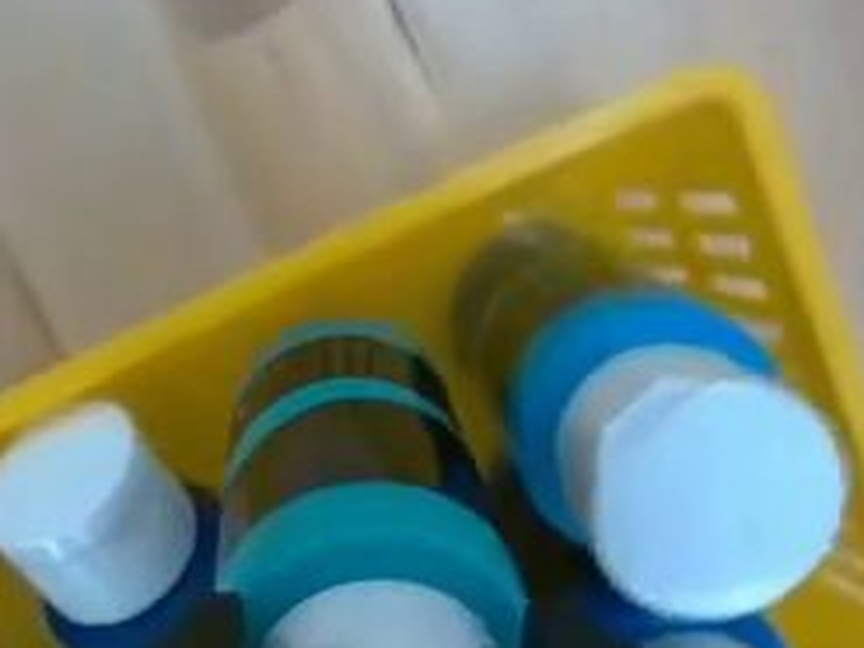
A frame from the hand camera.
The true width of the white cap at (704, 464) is 3 cm.
